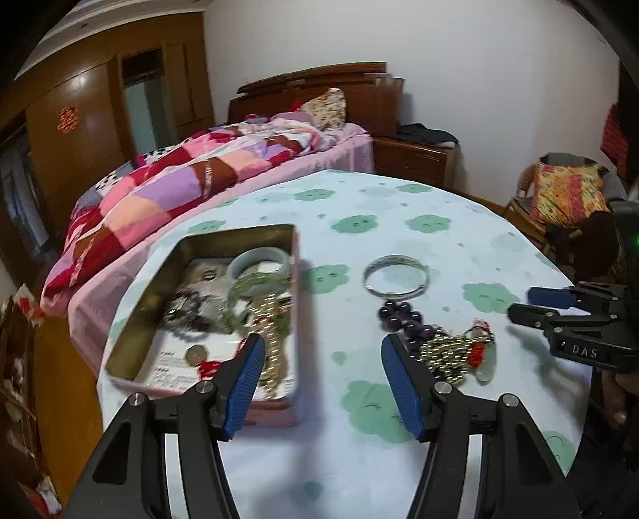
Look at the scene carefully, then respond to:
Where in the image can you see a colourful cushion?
(567, 196)

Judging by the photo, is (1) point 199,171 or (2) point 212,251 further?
(1) point 199,171

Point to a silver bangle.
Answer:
[396, 276]

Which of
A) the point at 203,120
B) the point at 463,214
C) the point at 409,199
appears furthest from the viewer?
the point at 203,120

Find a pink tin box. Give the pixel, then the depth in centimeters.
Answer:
(160, 276), 21.8 centimeters

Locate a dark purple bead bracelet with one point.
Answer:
(401, 317)

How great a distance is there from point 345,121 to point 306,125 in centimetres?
45.5

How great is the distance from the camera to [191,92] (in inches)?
89.58

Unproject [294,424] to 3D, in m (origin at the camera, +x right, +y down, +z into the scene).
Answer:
(-0.019, 0.099, 0.142)

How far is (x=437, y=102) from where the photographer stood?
131.8cm

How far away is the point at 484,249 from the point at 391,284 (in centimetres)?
14.9

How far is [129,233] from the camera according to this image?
63.4cm

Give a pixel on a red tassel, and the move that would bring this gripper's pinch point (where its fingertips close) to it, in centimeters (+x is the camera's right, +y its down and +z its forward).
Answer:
(476, 355), offset (12.0, 2.7, 2.6)

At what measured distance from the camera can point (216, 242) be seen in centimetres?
27.7

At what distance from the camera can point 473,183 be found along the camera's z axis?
60.20 inches

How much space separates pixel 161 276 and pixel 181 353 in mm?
88

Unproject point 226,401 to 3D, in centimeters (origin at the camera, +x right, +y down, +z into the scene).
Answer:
(-3.2, 4.2, 7.0)

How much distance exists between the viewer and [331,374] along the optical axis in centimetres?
17.7

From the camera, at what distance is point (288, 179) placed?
3.527 feet

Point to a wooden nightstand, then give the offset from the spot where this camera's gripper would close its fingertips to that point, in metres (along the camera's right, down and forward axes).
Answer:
[415, 160], offset (0.603, -0.775, 1.248)

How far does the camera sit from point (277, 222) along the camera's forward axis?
14.17 inches

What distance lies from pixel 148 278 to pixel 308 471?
30.0cm

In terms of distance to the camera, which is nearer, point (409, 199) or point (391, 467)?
point (391, 467)
